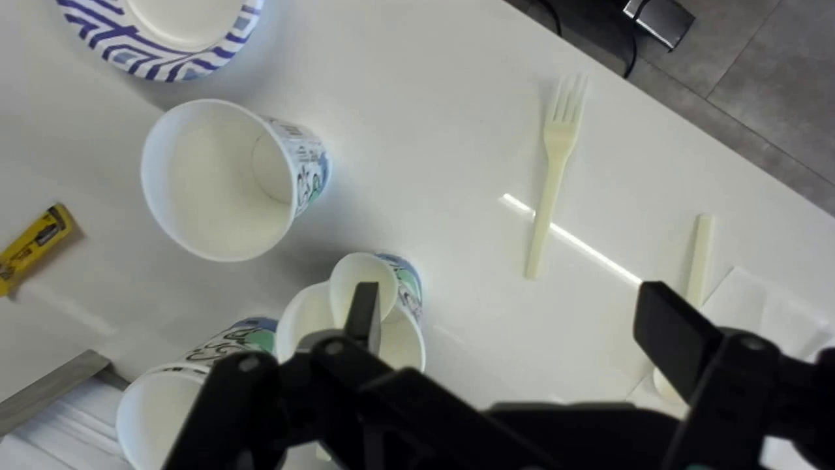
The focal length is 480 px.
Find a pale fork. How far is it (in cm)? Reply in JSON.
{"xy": [563, 111], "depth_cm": 33.6}
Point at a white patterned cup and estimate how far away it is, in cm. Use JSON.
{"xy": [236, 165], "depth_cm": 34.2}
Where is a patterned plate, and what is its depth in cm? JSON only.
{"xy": [152, 57], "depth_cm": 33.0}
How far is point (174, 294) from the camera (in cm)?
40.7
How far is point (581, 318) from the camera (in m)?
0.37
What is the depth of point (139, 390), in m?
0.29
